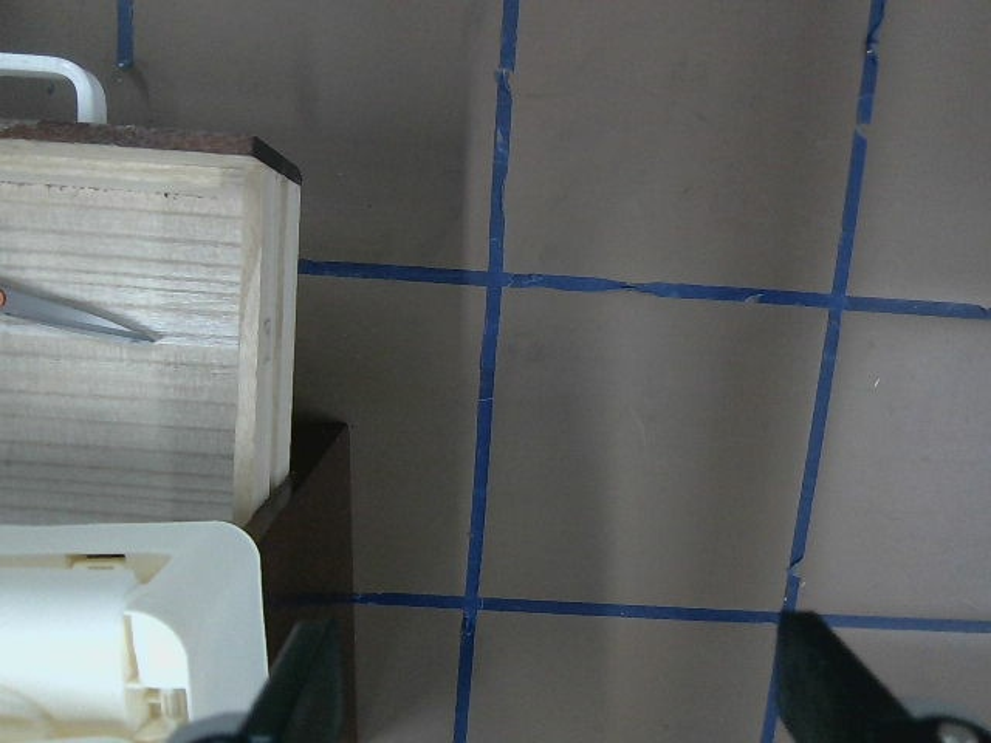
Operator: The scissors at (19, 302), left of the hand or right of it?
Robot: Left
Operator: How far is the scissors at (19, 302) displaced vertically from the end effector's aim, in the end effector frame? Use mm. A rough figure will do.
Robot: Up by 70 millimeters
